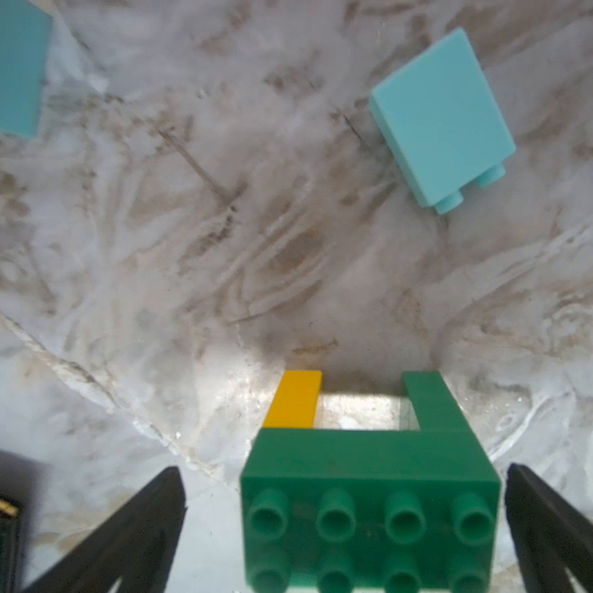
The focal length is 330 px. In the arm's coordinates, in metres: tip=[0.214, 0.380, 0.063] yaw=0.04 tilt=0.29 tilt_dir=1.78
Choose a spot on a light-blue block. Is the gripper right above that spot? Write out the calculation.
Light-blue block: pixel (441, 122)
Spot straight below the gripper: (349, 484)
Error right in the image ≈ 0.026 m
Error up in the image ≈ 0.098 m
Image right, in the arm's axes = (cos(yaw), sin(yaw)) = (cos(0.04), sin(0.04)) = (0.999, 0.040)
Image up, in the arm's axes = (-sin(yaw), cos(yaw)) = (-0.040, 0.999)
Move = error right · image right + error up · image up = 0.026 · (0.999, 0.040) + 0.098 · (-0.040, 0.999) = (0.022, 0.099) m
Goal = tip + move = (0.214, 0.380) + (0.022, 0.099) = (0.236, 0.479) m
Length of the move = √(0.022² + 0.099²) = 0.101 m
Lined up (within 0.02 m)? 0.101 ≥ 0.02, so no
